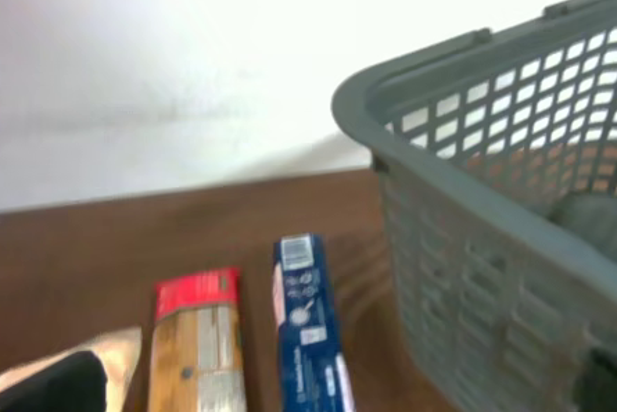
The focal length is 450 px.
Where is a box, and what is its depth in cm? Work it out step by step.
Pixel: (315, 354)
Endpoints: (278, 355), (339, 348)
Apparent size = sqrt((339 - 278)**2 + (355 - 348)**2) = 61 px
Physical size ~ 5.2 cm
Distance = focal length * physical size / apparent size = 450 * 5.2 / 61 = 38.4 cm
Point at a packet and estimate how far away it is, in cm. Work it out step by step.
Pixel: (197, 368)
Endpoints: (150, 366), (241, 366)
Apparent size = 241 - 150 = 91 px
Physical size ~ 8.9 cm
Distance = focal length * physical size / apparent size = 450 * 8.9 / 91 = 44.0 cm
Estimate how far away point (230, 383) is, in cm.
41.1
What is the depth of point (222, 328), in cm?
45.8
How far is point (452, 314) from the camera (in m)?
0.29
